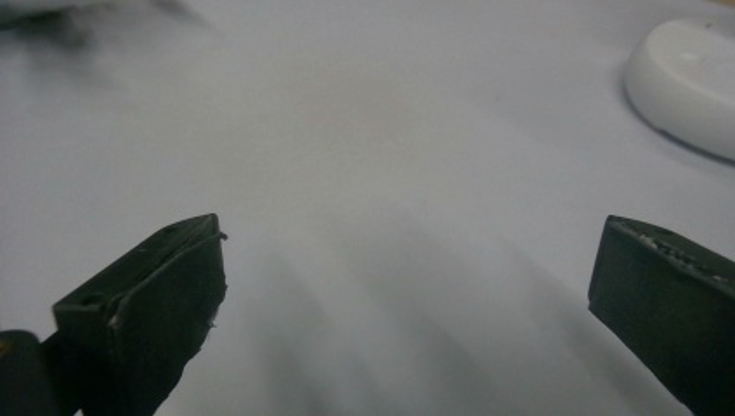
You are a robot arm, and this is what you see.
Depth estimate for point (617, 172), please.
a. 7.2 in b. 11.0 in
a

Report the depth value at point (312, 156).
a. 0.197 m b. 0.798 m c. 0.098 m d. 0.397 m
a

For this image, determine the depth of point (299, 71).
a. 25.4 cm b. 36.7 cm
a

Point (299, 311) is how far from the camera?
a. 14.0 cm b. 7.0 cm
a

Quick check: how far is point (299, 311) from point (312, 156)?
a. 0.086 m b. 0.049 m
a

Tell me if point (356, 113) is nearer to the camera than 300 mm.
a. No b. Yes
b

